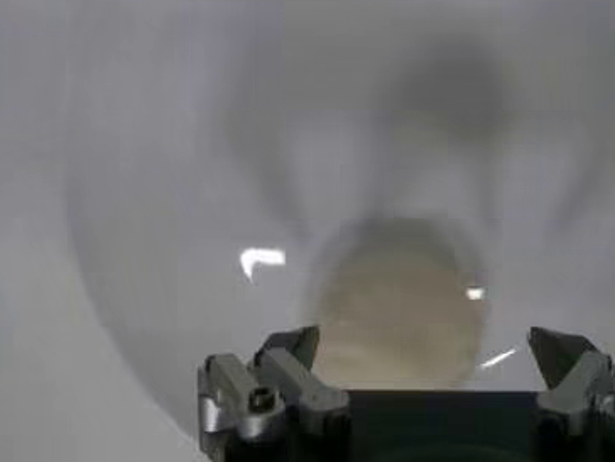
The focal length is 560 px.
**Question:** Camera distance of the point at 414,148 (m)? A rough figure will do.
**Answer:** The point at 414,148 lies at roughly 0.27 meters from the camera.

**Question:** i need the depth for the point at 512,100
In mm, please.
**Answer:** Measured from the camera, the point at 512,100 is 256 millimeters away.

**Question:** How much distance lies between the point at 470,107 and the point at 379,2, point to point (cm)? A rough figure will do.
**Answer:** As the crow flies, the point at 470,107 to the point at 379,2 is 6 centimeters.

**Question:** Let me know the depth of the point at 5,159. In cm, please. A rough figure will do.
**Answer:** Relative to the camera, the point at 5,159 sits at a depth of 29 centimeters.

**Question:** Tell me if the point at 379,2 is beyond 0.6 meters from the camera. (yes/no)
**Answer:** no

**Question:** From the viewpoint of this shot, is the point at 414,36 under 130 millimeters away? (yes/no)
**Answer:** no

